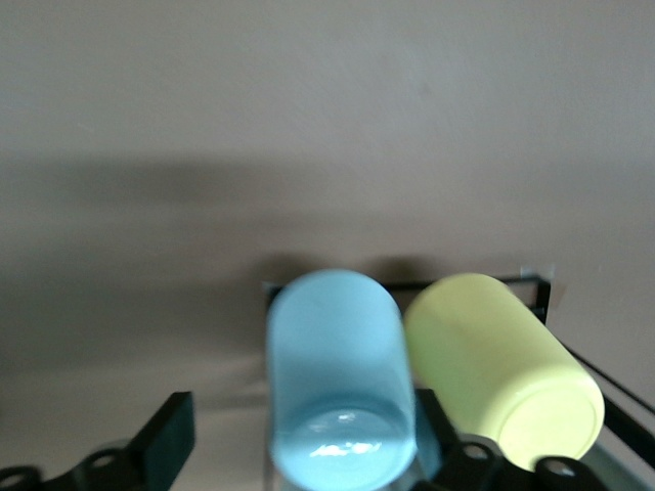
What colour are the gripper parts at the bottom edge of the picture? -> The gripper parts are black.
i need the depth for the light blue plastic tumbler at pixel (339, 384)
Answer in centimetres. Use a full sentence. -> Seen from the camera, the light blue plastic tumbler at pixel (339, 384) lies at a depth of 16.0 cm.
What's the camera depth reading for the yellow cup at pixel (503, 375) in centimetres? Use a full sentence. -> The distance between the lens and the yellow cup at pixel (503, 375) is 16.9 cm.
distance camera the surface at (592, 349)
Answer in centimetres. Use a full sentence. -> The surface at (592, 349) is at a depth of 36.5 cm.
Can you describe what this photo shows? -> Two plastic cups, one light blue and one pale yellow, rest with their bases towards the camera on a dark frame. Black gripper parts reach in from the bottom of the view. Behind them is a plain, pale surface with soft shadows across it.
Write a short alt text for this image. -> A blue cup and a yellow cup sit side by side on a dark frame, seen from a gripper's camera.
